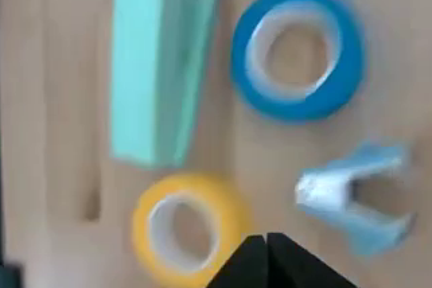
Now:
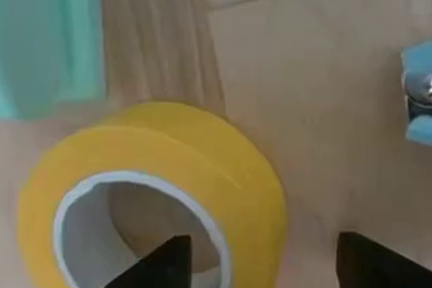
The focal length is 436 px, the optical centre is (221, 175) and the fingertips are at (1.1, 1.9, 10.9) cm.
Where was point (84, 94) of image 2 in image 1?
[176, 163]
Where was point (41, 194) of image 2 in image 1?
[146, 201]
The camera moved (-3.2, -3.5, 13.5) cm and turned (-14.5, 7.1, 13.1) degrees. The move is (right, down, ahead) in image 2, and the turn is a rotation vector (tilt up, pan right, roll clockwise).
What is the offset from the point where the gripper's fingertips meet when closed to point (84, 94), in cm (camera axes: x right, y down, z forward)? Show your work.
Same point in image 1: (176, 163)
Lens distortion: too large to triangulate
Estimated depth: about 10.3 cm
Right of the camera = (x - centre x) * depth / focal length = (84 - 221) * 10.3 / 436 = -3.2 cm
Down from the camera = (y - centre y) * depth / focal length = (94 - 175) * 10.3 / 436 = -1.9 cm
Offset = (right, down, depth) - fingertips = (-3.2, -1.9, 10.3) - (1.1, 1.9, 10.9) = (-4.3, -3.8, -0.6) cm
Between the fingers? no
